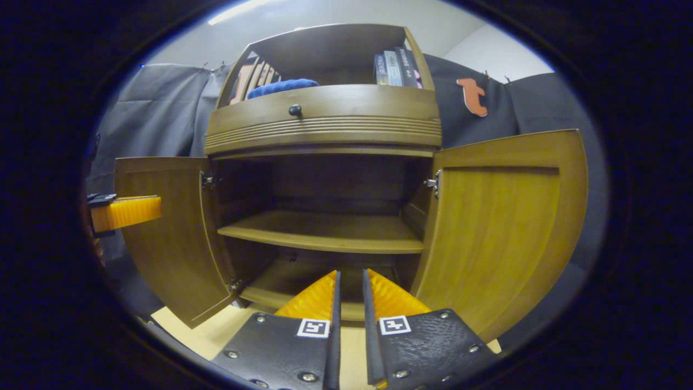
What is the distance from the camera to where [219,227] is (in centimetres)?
39.9

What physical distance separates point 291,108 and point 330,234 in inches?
13.08

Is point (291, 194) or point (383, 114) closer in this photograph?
point (383, 114)

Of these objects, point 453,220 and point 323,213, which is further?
point 323,213

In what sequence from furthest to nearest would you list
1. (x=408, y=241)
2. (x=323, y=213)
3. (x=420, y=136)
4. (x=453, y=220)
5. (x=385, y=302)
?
(x=323, y=213), (x=408, y=241), (x=420, y=136), (x=453, y=220), (x=385, y=302)

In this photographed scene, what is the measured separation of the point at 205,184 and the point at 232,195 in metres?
0.12

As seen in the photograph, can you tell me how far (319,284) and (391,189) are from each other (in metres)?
0.56

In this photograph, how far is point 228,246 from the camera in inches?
16.80

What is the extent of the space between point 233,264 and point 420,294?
21.13 inches

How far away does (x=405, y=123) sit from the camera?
0.28m

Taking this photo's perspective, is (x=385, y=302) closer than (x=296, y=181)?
Yes

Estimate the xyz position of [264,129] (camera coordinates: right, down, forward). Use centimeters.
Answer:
(-16.9, -15.6, 31.3)

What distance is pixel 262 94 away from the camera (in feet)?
1.12

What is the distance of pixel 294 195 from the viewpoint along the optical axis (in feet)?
2.25

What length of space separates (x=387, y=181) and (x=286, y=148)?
418 mm

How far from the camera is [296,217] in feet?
1.85

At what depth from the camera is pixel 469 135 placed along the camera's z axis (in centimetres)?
64.3

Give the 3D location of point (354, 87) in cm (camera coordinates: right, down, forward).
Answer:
(1.6, -24.3, 28.7)

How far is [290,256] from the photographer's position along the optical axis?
76.7cm

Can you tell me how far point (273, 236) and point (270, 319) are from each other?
362mm

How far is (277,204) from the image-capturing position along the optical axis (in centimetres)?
69.8

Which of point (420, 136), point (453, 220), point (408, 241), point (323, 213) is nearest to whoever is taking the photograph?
point (453, 220)

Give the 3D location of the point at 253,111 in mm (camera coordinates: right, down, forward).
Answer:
(-210, -215, 315)
